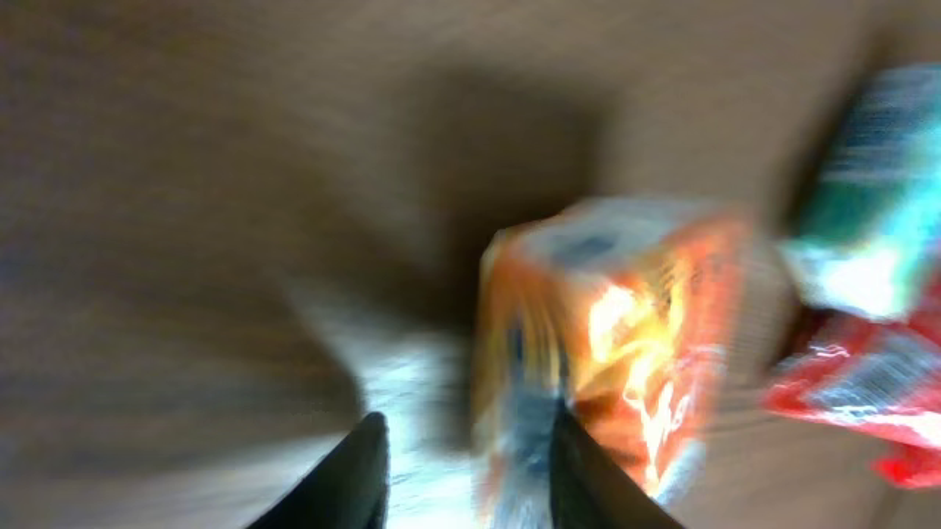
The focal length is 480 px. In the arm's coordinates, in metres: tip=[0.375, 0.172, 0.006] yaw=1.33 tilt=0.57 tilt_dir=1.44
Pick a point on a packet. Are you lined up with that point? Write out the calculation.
Packet: at (860, 243)
Going straight down, the gripper lands at: (423, 391)
Offset right in the image ≈ 0.141 m
Offset up in the image ≈ 0.018 m
Image right, in the arm's axes = (cos(yaw), sin(yaw)) = (cos(1.33), sin(1.33)) = (0.238, 0.971)
Image up, in the arm's axes = (-sin(yaw), cos(yaw)) = (-0.971, 0.238)
Move = offset right × image right + offset up × image up = 0.141 × (0.238, 0.971) + 0.018 × (-0.971, 0.238) = (0.016, 0.141) m
New position = tip + move = (0.375, 0.172) + (0.016, 0.141) = (0.391, 0.313) m
Distance to move = √(0.016² + 0.141²) = 0.142 m
Lined up (within 0.02 m)? 0.142 ≥ 0.02, so no
